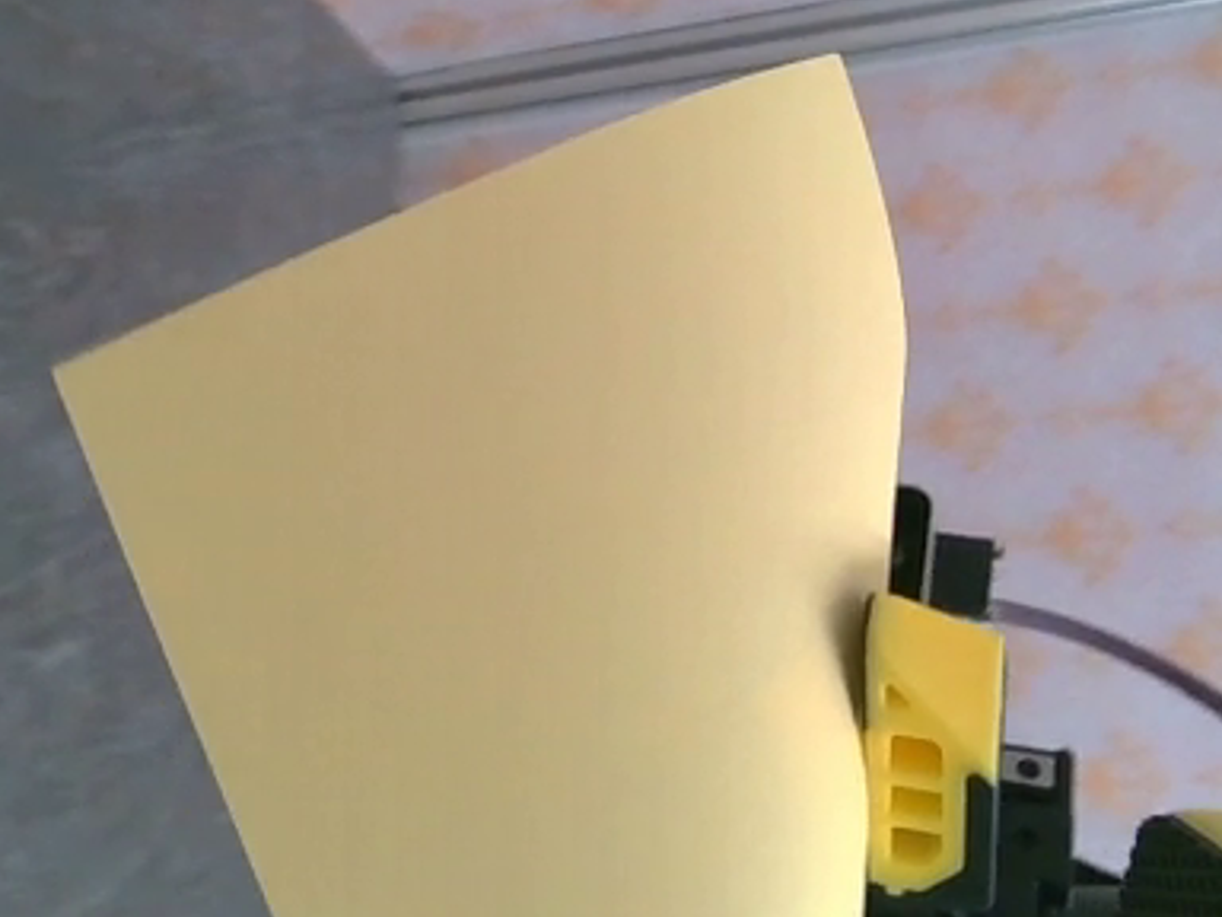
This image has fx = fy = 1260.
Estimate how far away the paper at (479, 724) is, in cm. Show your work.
Real size ≈ 14.2 cm
Edge pixels: (237, 822), (884, 563)
Size in pixels = √((884 - 237)² + (822 - 563)²) = 697 px
Distance from the camera = focal length · real size / size in pixels = 1260 · 14.2 / 697 = 25.7 cm
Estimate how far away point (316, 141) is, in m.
0.709
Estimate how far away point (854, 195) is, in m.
0.282
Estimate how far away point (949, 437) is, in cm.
78.0
